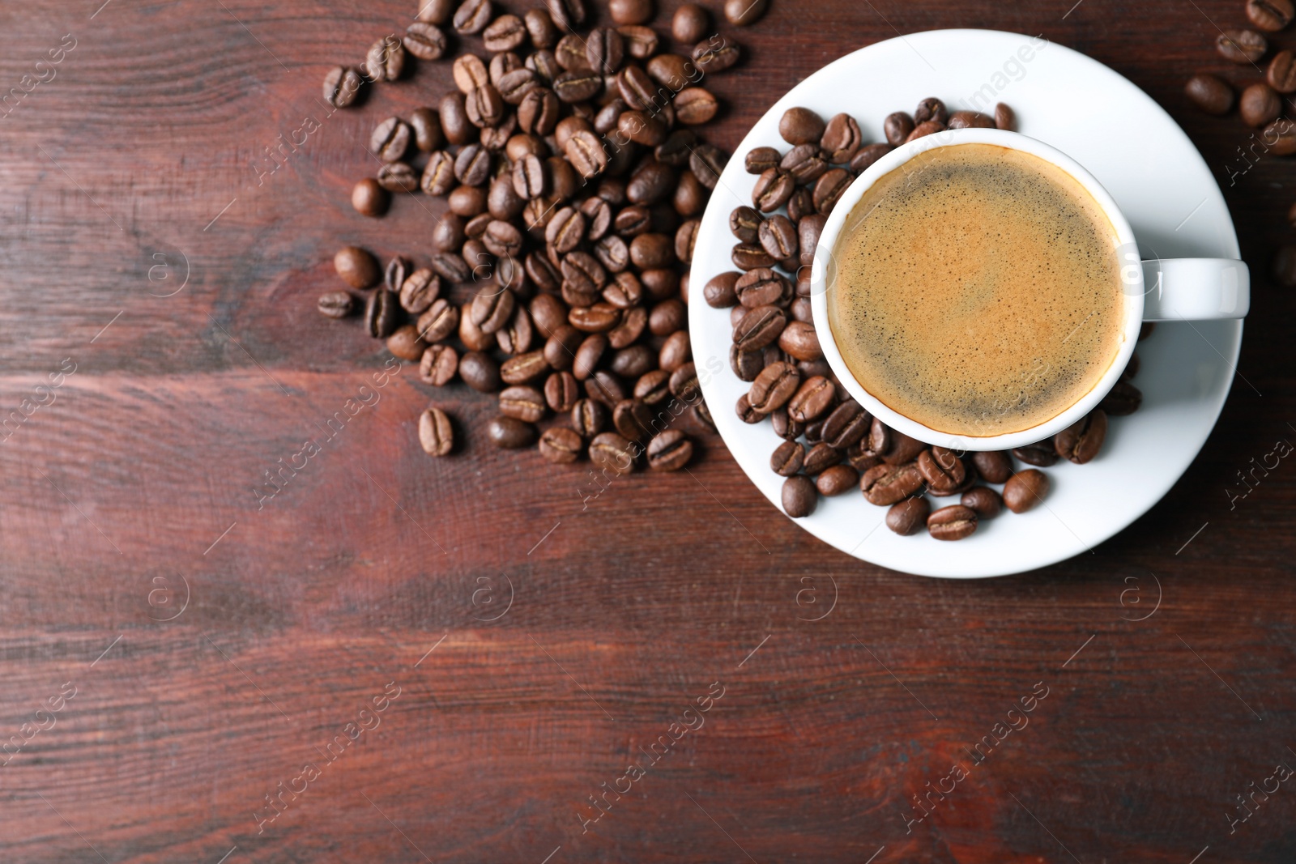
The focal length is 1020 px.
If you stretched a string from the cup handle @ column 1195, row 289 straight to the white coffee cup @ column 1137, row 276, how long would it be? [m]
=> Roughly 0.010 m.
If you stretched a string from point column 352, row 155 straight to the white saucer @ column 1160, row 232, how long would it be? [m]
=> Roughly 0.205 m.
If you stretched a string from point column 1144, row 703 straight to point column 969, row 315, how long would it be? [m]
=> Roughly 0.128 m.
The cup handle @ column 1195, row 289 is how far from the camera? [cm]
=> Roughly 19.2 cm.
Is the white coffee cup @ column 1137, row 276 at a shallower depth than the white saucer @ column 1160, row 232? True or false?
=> True.
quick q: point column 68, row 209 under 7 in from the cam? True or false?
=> False.
